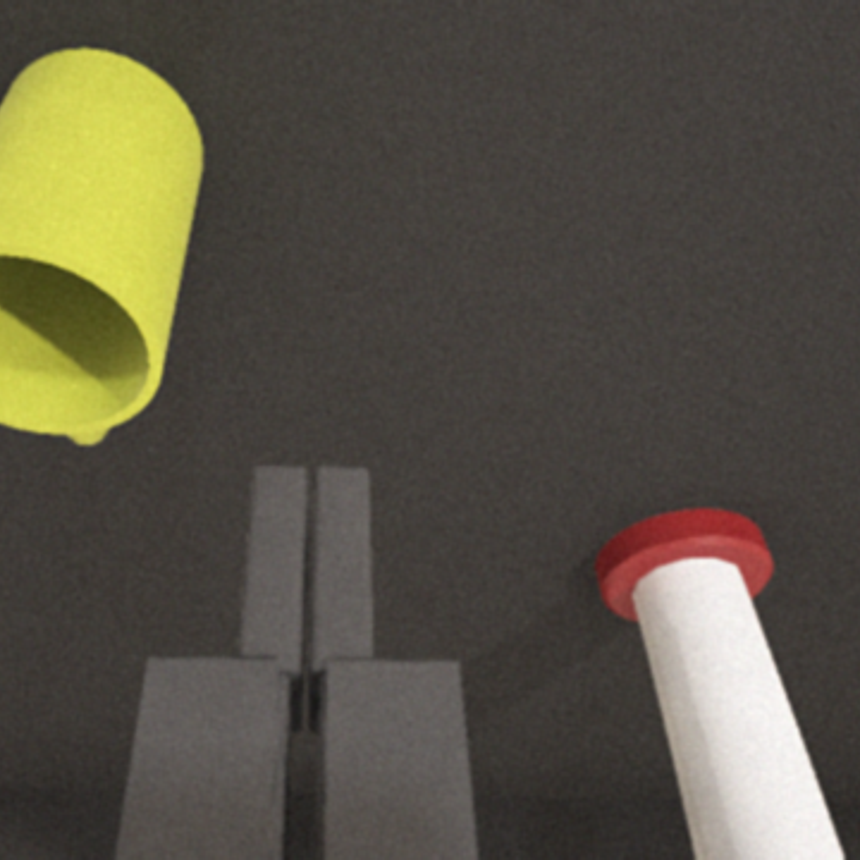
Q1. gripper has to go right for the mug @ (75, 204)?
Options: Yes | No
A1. No

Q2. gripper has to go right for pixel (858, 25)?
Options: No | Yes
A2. Yes

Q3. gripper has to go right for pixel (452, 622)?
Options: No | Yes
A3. Yes

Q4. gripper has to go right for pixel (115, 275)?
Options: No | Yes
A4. No

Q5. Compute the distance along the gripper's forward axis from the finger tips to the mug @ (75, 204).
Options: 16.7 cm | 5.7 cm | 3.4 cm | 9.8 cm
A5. 9.8 cm

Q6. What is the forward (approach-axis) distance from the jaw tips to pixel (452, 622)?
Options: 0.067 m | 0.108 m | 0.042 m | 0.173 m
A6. 0.173 m

